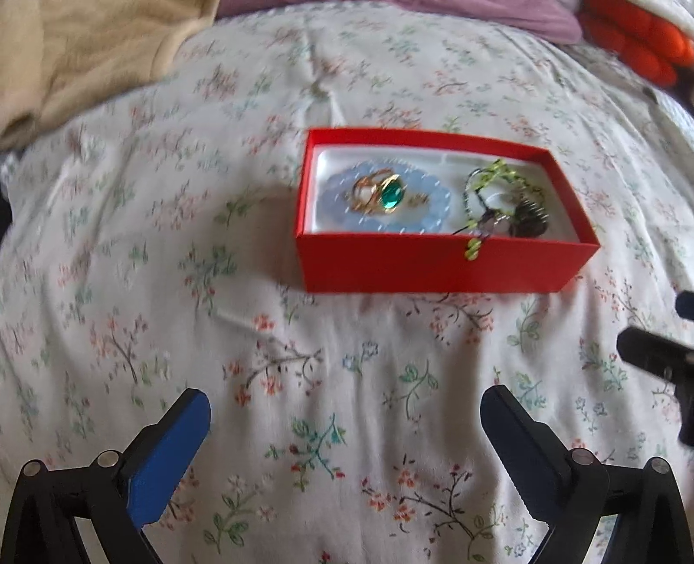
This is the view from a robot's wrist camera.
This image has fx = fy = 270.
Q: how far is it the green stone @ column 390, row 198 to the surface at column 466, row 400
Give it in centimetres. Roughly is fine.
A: Around 12 centimetres.
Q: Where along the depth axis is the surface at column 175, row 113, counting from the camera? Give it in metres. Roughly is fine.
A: Close to 0.30 metres.
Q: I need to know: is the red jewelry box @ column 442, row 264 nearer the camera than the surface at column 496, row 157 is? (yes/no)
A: Yes.
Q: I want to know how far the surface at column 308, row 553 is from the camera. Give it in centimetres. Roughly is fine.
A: The surface at column 308, row 553 sits about 12 centimetres away.
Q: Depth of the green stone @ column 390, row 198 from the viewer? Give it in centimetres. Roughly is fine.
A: 18 centimetres.
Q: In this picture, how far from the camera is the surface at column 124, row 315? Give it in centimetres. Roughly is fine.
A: 19 centimetres or so.
